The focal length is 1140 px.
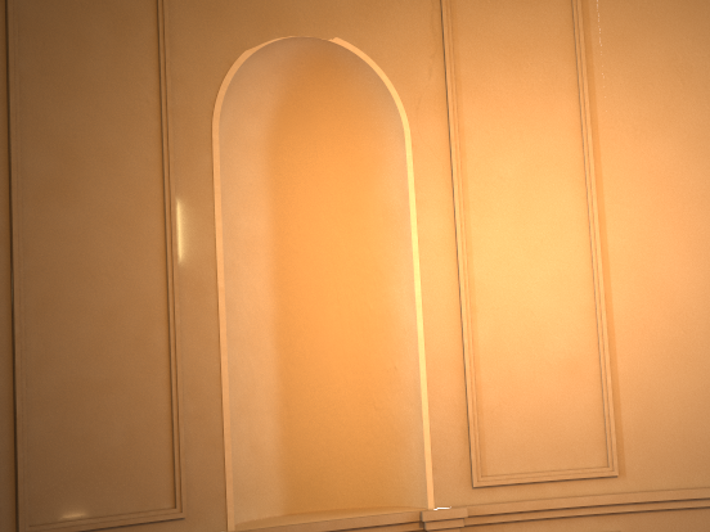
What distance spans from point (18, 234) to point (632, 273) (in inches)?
109

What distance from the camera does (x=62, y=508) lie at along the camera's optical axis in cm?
468

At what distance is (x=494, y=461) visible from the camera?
212 inches

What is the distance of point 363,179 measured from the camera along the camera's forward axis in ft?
19.0

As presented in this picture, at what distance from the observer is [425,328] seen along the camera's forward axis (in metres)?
5.43

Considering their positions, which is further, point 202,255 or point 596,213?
point 596,213

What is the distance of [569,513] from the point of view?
5.34 meters

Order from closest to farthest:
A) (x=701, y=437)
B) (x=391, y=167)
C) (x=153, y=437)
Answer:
(x=153, y=437) → (x=701, y=437) → (x=391, y=167)

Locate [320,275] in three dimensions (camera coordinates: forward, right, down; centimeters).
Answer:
(579, -17, 5)

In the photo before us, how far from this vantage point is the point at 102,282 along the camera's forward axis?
16.1 feet

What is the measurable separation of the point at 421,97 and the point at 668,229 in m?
1.37

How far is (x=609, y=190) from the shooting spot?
18.1 feet

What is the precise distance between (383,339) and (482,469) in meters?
0.81

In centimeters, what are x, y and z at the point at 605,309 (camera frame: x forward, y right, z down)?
(544, 121, 21)

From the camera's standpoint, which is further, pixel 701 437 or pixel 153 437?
pixel 701 437

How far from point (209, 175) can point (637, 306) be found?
2.12m

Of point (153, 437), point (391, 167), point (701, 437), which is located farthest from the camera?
point (391, 167)

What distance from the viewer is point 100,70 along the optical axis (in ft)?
16.5

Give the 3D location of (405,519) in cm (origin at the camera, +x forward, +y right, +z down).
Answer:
(525, 23, 117)

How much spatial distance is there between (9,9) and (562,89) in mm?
2545

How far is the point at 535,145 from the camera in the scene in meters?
5.58

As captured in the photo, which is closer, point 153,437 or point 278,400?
point 153,437

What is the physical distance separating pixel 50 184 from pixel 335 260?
1.52 meters
